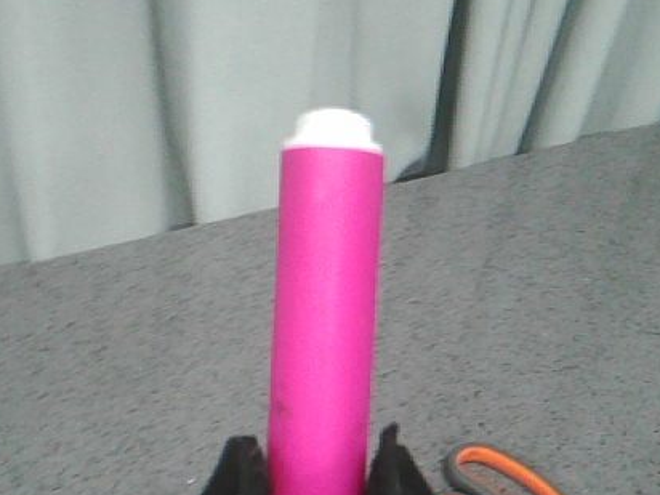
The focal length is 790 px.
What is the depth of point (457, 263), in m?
0.56
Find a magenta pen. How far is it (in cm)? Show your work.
Position in the image: (330, 172)
Endpoints: (271, 398), (369, 404)
Size in the image = sqrt((369 - 271)^2 + (404 - 398)^2) = 98 px
Real size: about 1.3 cm
Depth = focal length * real size / size in the image = 790 * 1.3 / 98 = 10.5 cm
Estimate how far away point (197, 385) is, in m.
0.44
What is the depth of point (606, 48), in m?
0.69
